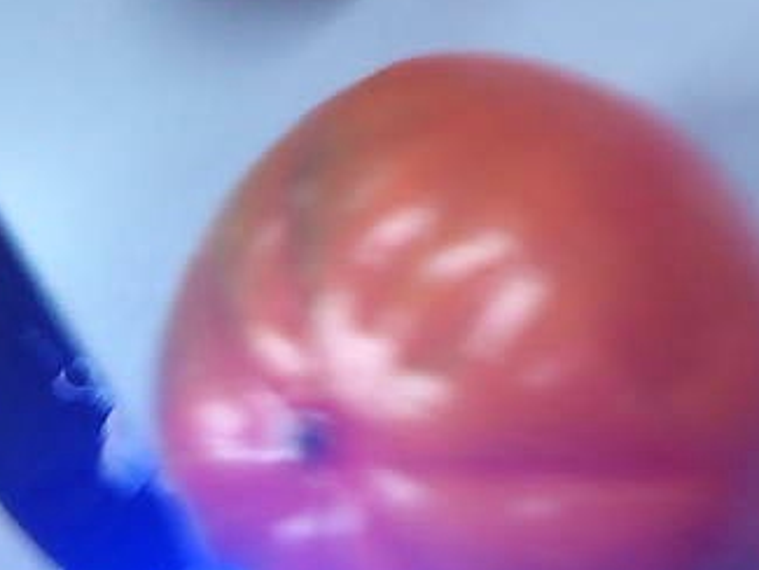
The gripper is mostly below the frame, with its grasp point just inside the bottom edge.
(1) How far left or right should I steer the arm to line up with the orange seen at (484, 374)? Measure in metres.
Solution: From here, 0.011 metres right.
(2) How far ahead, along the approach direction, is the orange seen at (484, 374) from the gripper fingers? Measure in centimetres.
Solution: 1.4 centimetres forward.
